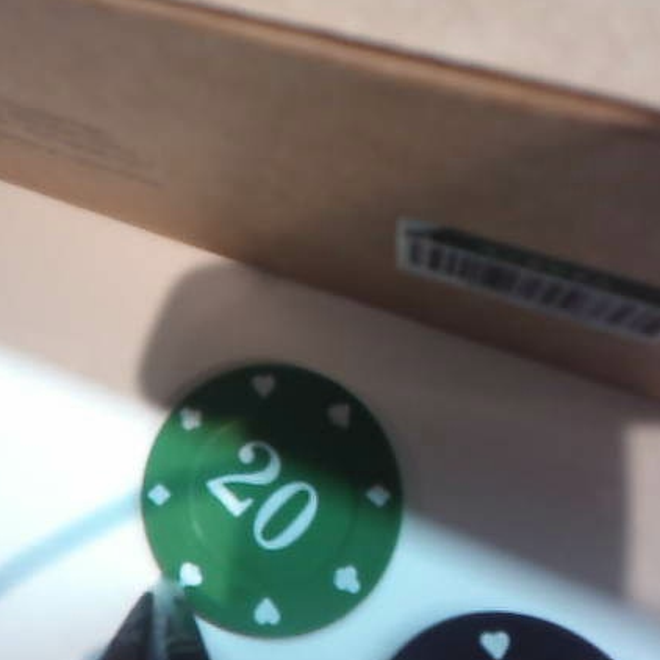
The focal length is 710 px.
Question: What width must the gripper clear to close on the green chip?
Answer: 3.8 cm

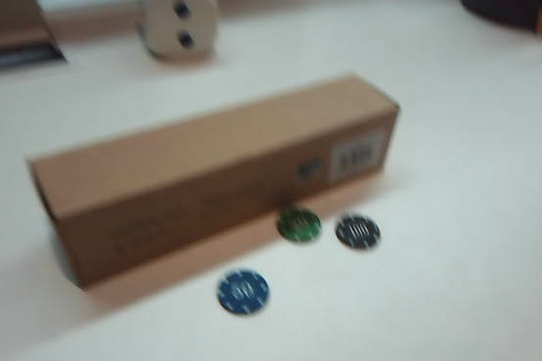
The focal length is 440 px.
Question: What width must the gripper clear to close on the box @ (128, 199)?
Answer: 8.8 cm

